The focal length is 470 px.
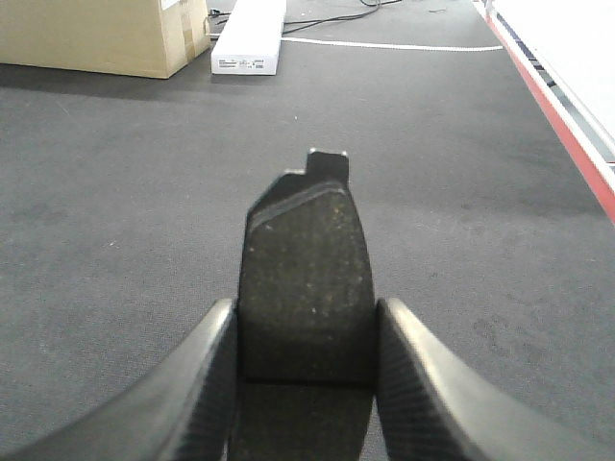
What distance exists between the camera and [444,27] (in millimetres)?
1336

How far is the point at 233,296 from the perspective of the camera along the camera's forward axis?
491 millimetres

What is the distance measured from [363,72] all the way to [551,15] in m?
0.439

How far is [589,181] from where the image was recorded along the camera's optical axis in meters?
0.693

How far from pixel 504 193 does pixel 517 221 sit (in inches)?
2.56

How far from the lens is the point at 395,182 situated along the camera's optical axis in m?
0.681

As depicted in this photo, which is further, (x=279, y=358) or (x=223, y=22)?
(x=223, y=22)

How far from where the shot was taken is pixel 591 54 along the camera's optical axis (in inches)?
33.27

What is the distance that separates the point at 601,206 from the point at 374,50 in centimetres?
69.8

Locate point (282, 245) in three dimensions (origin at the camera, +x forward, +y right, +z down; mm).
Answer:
(127, -7, 8)

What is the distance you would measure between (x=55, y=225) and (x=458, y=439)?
61.6 cm

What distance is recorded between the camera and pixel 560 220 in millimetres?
611

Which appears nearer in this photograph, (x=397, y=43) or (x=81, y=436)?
(x=81, y=436)

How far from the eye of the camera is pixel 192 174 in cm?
69.1

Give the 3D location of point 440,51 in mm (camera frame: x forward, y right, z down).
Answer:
(1166, 326, -403)

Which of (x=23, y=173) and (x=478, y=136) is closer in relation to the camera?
(x=23, y=173)

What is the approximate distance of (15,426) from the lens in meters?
0.376

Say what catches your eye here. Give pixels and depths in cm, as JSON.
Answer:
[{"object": "conveyor", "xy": [500, 221], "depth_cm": 60.8}]
